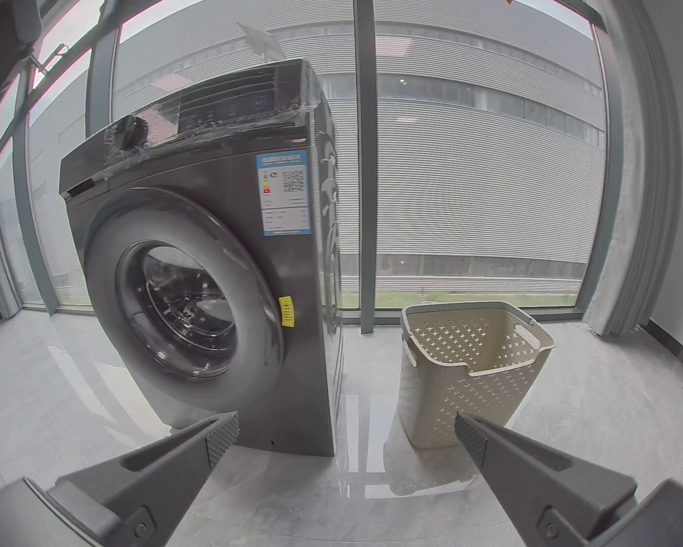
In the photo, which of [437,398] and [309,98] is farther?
[437,398]

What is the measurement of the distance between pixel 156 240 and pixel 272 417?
441 mm

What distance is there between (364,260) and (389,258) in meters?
0.167

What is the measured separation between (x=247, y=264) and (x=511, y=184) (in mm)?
1204

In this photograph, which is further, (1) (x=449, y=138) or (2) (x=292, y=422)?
(1) (x=449, y=138)

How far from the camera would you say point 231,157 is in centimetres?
28.2

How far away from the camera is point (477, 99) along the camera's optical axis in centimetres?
81.1

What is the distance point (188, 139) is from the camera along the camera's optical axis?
0.267m

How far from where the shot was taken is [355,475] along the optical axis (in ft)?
1.570

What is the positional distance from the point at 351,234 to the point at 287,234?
742mm

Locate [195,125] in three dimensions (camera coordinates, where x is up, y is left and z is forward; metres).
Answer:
(0.206, 0.197, 0.261)

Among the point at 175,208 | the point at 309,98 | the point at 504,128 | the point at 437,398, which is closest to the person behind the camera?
the point at 309,98

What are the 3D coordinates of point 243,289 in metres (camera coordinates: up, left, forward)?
(-0.024, 0.154, 0.351)

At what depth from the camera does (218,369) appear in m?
0.435

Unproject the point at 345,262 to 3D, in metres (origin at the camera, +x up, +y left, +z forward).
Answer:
(0.053, -0.017, 1.098)

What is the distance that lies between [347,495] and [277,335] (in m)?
0.461

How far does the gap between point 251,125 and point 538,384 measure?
117.8 cm

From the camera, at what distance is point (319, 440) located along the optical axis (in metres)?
0.486

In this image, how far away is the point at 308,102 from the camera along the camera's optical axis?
25.5 cm

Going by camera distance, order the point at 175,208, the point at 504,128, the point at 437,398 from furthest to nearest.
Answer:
1. the point at 504,128
2. the point at 437,398
3. the point at 175,208

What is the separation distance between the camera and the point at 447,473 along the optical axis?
1.497 ft

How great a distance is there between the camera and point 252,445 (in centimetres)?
53.4

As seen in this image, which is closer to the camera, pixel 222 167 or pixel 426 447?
pixel 222 167
